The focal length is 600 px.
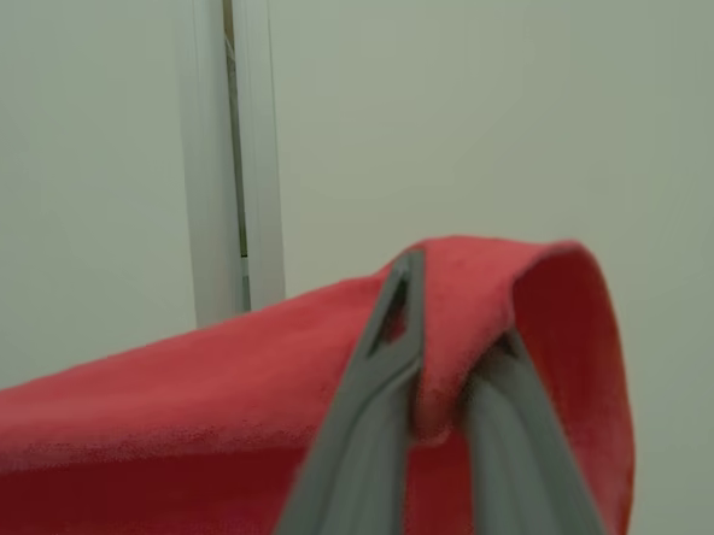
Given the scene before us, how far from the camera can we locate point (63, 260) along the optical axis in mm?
558

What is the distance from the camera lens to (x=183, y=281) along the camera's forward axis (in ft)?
1.774

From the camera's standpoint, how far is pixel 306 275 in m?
0.507

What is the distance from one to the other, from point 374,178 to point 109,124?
9.47 inches

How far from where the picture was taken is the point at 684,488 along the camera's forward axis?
0.463 m

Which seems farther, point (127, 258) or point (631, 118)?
point (127, 258)

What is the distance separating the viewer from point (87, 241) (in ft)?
1.811

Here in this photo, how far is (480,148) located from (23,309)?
1.420 feet

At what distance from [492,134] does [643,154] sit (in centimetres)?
11.9

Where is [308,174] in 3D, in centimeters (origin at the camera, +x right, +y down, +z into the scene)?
(-3.9, -7.8, 50.0)

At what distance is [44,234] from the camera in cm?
55.8

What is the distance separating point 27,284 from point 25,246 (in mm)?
35

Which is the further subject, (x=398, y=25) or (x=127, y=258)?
(x=127, y=258)

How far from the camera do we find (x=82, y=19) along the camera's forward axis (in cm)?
51.7

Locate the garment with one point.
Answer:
(5, 487)

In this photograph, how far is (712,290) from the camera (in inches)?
17.47

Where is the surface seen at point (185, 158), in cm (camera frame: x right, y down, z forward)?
(-14.8, -9.5, 52.9)
